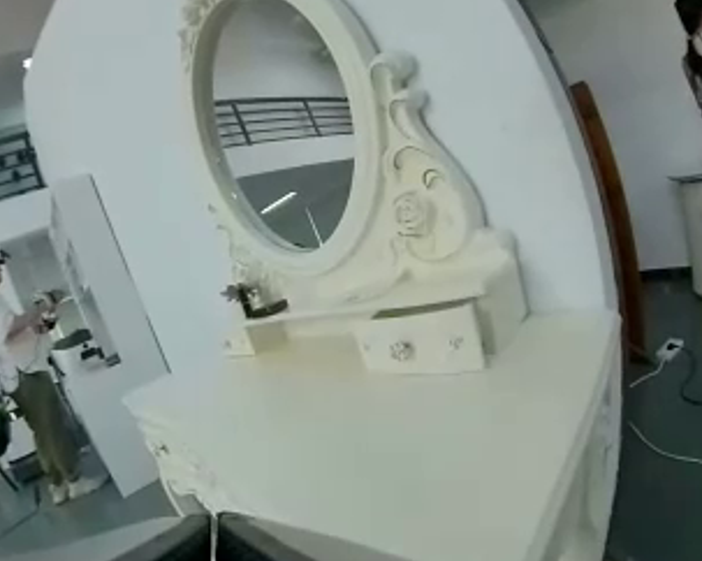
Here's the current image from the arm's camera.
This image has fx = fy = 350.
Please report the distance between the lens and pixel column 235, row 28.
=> Close to 70 centimeters.
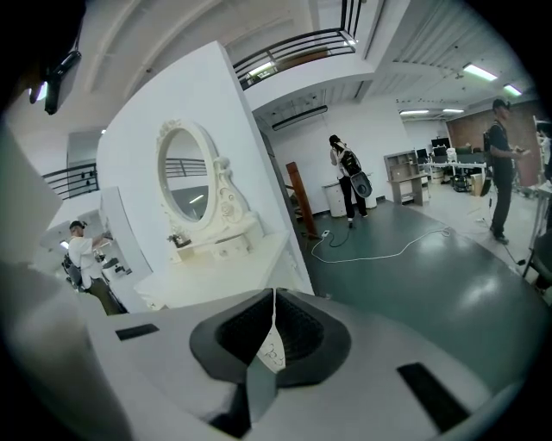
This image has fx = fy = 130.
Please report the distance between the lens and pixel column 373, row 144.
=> Close to 231 centimeters.
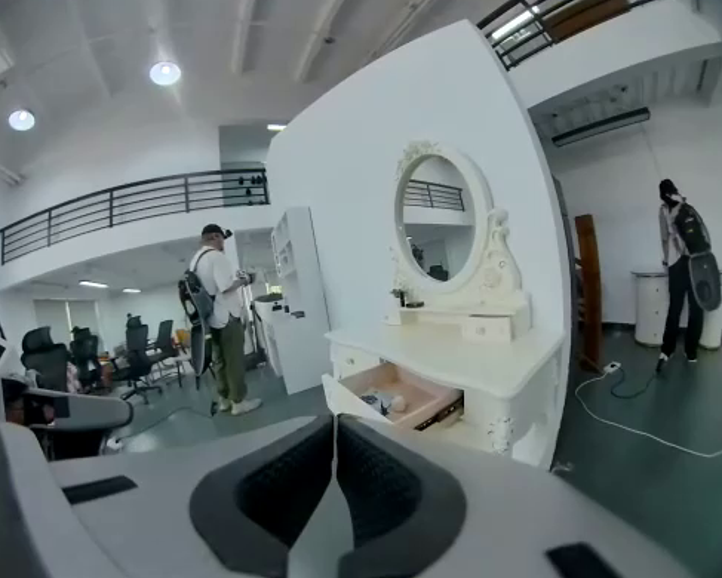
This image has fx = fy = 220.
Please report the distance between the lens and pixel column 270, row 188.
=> Close to 368 centimeters.
